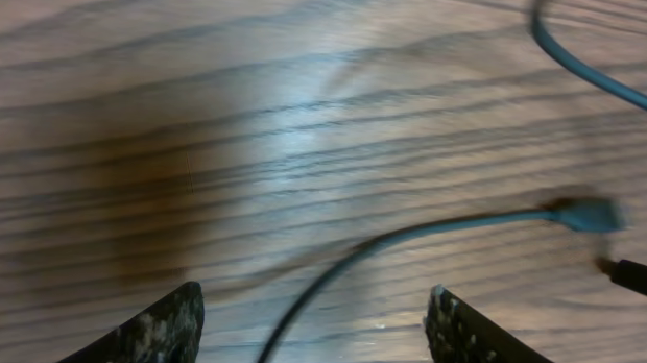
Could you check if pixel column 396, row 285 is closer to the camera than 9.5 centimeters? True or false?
False.
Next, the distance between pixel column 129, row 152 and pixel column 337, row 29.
7.8 centimeters.
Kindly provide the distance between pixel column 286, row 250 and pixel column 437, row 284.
6.4 centimeters.
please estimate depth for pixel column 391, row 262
13.0 centimeters.
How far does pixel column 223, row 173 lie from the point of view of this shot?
11.0 centimeters.
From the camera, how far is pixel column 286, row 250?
11.8 centimeters.
